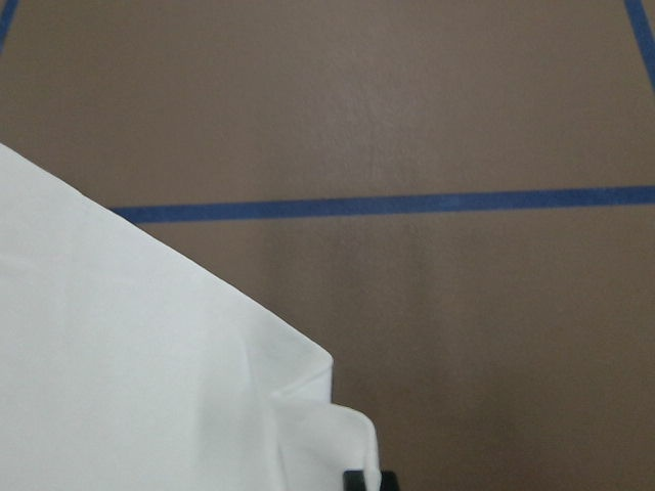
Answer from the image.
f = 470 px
### If you stretched a string from pixel [143, 180] straight to pixel [598, 331], how long would it be? Answer in cm. Return JSON.
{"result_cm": 23.6}

### How far into the scene is pixel [509, 354], counting from the camera? Answer in cm. Return JSON.
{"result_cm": 20.8}

### Judging from the image, how far is pixel [567, 434] from pixel [184, 211]? Answer in cm. Return JSON.
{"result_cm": 20.5}

### distance from camera to pixel [143, 180]? Answer in cm. Return JSON.
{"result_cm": 25.7}

### Where along the depth axis is pixel [234, 321], counting from the camera? Answer in cm. Return JSON.
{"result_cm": 21.9}

